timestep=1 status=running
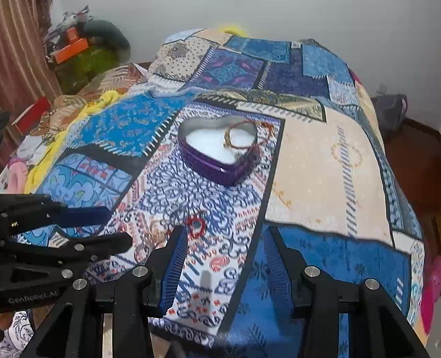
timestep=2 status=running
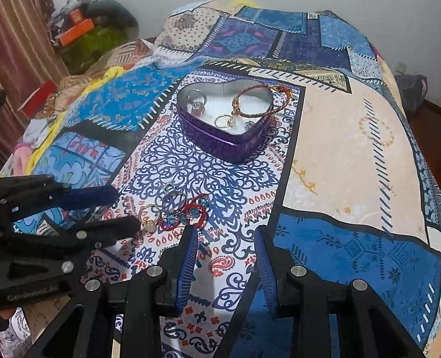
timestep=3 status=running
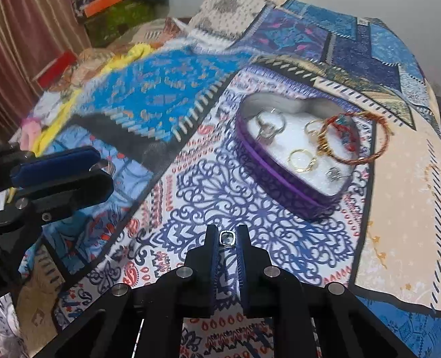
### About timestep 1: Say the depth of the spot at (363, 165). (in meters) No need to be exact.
0.25

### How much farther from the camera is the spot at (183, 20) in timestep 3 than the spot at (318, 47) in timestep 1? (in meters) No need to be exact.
0.15

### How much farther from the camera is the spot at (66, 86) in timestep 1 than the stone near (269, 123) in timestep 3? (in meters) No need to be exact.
1.17

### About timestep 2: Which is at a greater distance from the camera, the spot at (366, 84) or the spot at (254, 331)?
spot at (366, 84)

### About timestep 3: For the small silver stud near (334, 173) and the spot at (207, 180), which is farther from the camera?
spot at (207, 180)

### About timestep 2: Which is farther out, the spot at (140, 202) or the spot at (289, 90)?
spot at (289, 90)

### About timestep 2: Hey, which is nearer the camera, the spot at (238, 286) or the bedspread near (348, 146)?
spot at (238, 286)

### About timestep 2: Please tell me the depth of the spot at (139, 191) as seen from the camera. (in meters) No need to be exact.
0.17

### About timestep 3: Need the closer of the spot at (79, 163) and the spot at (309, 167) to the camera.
spot at (79, 163)

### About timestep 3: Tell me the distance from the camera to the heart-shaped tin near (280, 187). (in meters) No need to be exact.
0.13

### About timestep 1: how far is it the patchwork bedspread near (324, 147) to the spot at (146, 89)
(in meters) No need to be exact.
0.49

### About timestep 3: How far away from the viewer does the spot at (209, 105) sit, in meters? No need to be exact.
0.20

